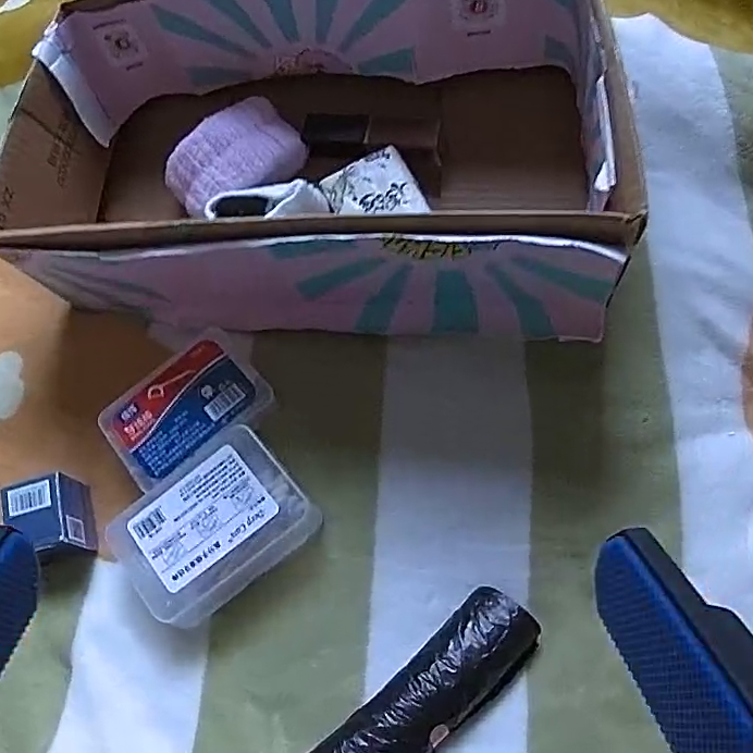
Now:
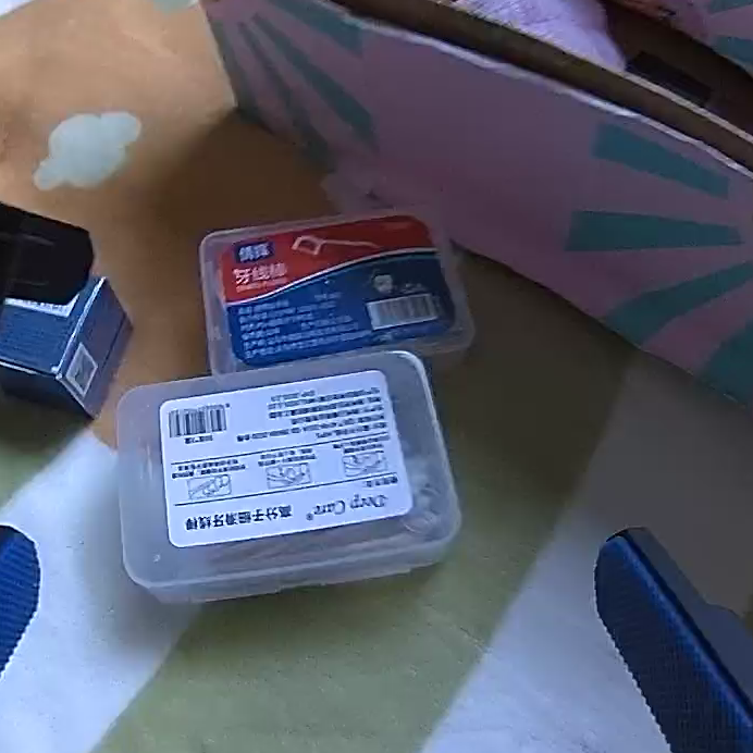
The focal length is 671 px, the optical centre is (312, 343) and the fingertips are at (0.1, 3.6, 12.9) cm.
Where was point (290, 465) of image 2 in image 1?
[207, 519]
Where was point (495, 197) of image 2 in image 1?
[246, 299]
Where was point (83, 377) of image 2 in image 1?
[78, 532]
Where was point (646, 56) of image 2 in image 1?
[312, 117]
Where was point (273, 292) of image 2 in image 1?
[151, 430]
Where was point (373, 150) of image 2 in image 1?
[166, 301]
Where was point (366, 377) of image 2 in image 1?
[221, 451]
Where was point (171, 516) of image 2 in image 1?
[163, 578]
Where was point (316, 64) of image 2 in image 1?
[99, 276]
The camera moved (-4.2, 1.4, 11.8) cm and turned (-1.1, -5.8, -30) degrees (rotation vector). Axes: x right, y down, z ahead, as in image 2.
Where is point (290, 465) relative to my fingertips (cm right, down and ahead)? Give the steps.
Same point in image 1: (207, 519)
Lens distortion: too large to triangulate
Estimated depth ≈ 16.4 cm
Right of the camera = (x − centre x) × depth ÷ focal length = (290 − 312) × 16.4 ÷ 671 = -0.5 cm
Down from the camera = (y − centre y) × depth ÷ focal length = (465 − 343) × 16.4 ÷ 671 = 3.0 cm
From the fingertips = (right, down, depth) − fingertips = (-0.5, 3.0, 16.4) − (0.1, 3.6, 12.9) = (-0.6, -0.6, 3.5) cm
Between the fingers? no
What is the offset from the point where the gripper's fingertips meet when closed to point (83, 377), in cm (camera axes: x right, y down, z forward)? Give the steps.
Same point in image 1: (78, 532)
Lens distortion: too large to triangulate
Estimated depth ≈ 19.3 cm
Right of the camera ≈ -6.9 cm
Down from the camera ≈ 1.0 cm
From the fingertips = (right, down, depth) − fingertips = (-6.9, 1.0, 19.3) − (0.1, 3.6, 12.9) = (-7.0, -2.6, 6.4) cm
Between the fingers? no
